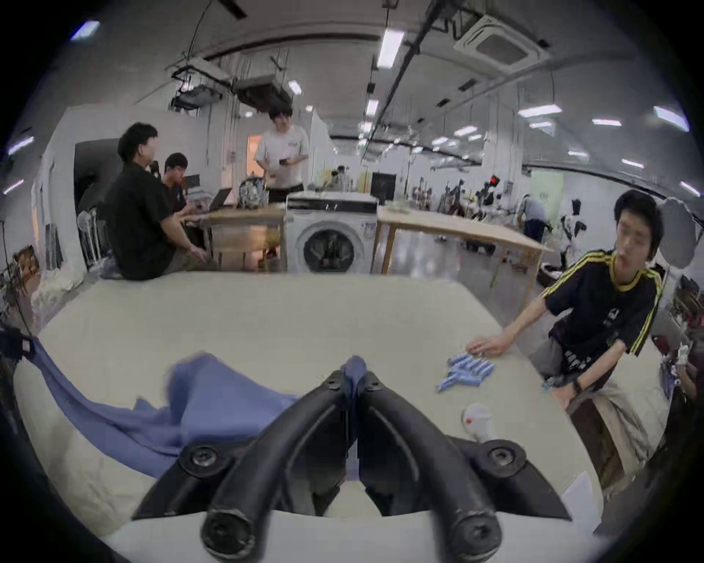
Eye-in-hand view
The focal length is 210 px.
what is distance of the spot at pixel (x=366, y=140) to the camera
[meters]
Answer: around 6.50 m
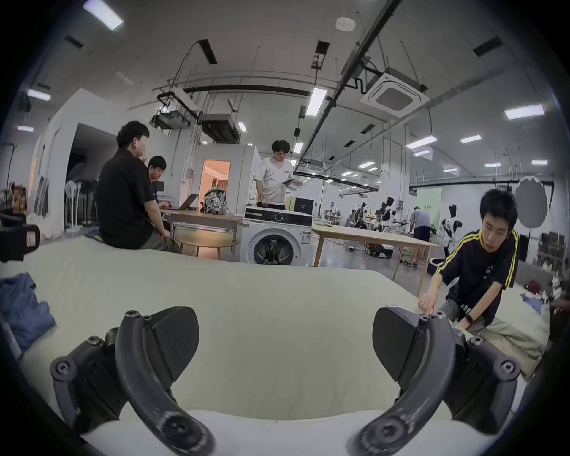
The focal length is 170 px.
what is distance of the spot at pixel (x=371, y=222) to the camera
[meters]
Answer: around 6.08 m
